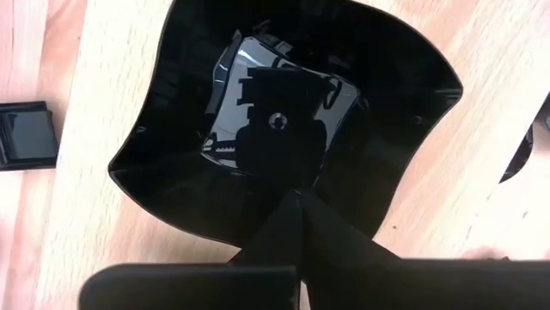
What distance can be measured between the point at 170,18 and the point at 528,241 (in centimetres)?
39.5

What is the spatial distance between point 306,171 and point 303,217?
5.8cm

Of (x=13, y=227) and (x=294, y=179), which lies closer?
(x=294, y=179)

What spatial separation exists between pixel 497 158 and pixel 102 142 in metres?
0.17

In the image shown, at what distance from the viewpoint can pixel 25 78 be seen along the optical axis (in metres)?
0.26

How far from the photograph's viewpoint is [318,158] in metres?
0.14

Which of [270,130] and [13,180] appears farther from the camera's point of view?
[13,180]

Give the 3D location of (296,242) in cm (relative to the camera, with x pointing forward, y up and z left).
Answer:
(6.7, -2.1, -0.6)

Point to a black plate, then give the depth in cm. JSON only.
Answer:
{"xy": [284, 120], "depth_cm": 13.9}

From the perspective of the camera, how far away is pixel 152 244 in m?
0.13

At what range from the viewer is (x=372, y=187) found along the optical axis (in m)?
0.12

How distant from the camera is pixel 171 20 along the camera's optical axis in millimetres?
106

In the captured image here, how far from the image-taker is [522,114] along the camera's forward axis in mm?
120

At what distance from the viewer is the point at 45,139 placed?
25.9 cm

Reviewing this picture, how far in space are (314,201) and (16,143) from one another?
300 millimetres

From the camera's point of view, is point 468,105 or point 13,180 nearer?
point 468,105

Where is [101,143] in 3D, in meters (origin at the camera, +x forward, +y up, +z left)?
(0.119, 0.006, 0.073)

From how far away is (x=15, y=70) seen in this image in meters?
0.25
